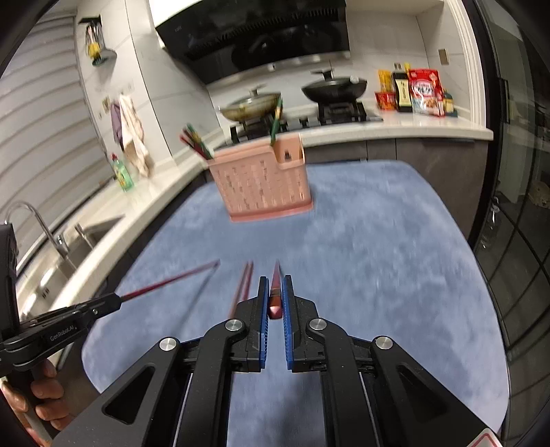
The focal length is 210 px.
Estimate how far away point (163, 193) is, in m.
0.633
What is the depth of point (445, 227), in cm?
28.9
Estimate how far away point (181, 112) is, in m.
0.908
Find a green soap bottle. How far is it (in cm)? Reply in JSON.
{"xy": [121, 173], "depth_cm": 88.8}
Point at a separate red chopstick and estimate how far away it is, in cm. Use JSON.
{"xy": [212, 264], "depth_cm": 36.9}
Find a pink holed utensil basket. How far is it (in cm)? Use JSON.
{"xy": [260, 180], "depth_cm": 39.9}
